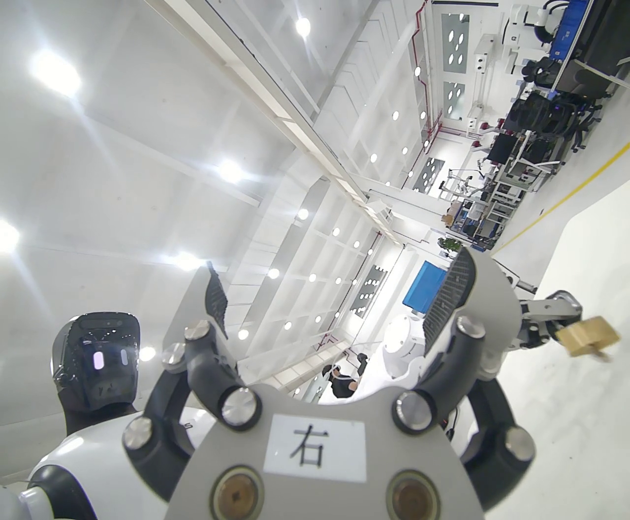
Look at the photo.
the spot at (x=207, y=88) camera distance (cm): 362.1
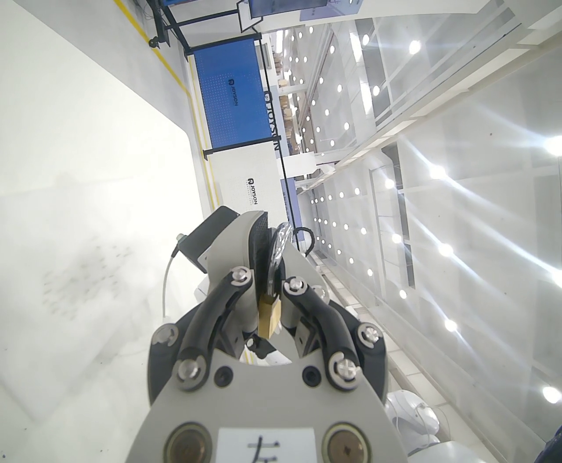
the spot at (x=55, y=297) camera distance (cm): 20.5
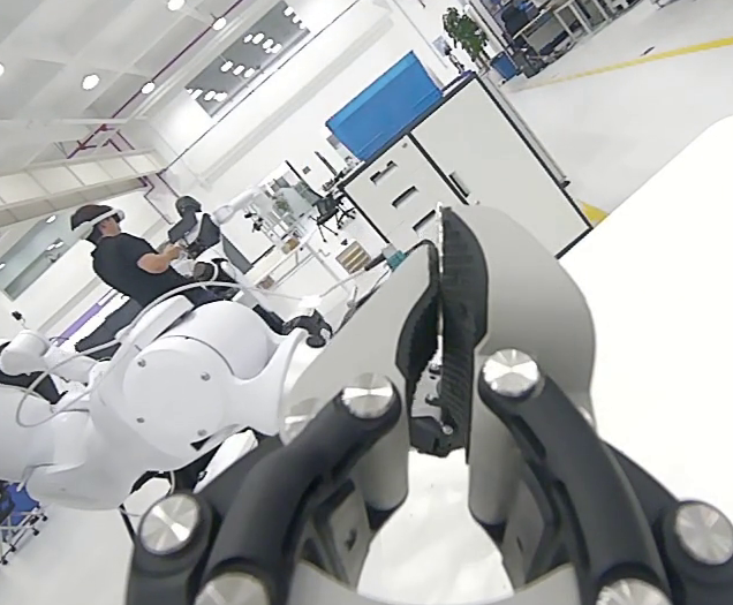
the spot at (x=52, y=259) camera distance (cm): 645.6
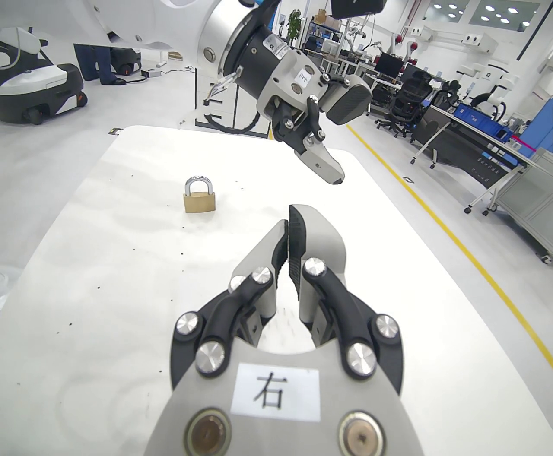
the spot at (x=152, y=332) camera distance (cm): 19.2
